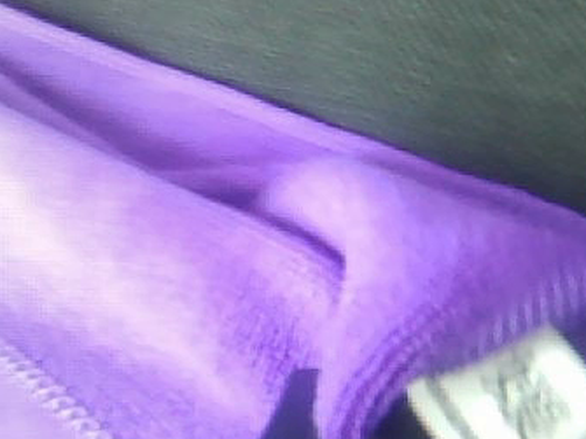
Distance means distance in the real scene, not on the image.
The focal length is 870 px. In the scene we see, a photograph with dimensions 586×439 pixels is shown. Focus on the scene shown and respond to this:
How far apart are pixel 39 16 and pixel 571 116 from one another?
0.12 m

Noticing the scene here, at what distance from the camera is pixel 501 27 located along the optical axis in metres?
0.15

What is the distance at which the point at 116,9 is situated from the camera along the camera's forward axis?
7.69 inches

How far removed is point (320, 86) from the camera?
0.558 ft

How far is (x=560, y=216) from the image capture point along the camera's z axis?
0.471 ft

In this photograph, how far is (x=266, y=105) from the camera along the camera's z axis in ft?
0.57

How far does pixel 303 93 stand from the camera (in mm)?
172

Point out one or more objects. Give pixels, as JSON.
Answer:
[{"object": "white tag", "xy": [511, 418]}]

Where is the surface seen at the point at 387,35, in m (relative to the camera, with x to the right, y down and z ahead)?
(0.018, -0.035, 0.164)

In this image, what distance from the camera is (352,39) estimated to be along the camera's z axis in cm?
16.7

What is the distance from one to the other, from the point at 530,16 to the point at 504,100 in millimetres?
15

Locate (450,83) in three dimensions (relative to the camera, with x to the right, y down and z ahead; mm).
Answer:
(29, -25, 157)

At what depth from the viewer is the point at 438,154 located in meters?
0.16
